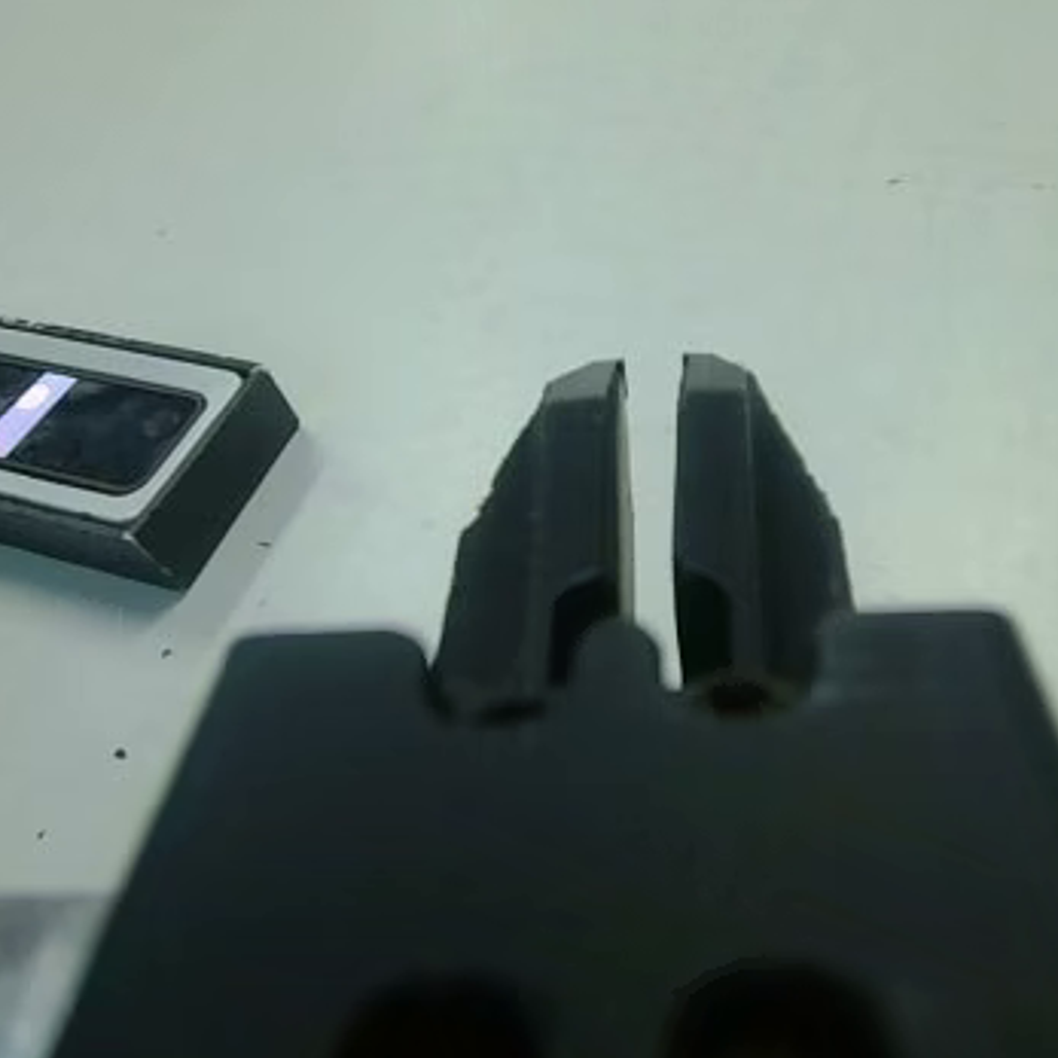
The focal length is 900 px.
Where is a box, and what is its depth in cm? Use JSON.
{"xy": [89, 449], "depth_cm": 19.5}
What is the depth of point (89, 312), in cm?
25.9
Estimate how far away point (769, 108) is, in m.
0.29
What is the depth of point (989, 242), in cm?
24.0
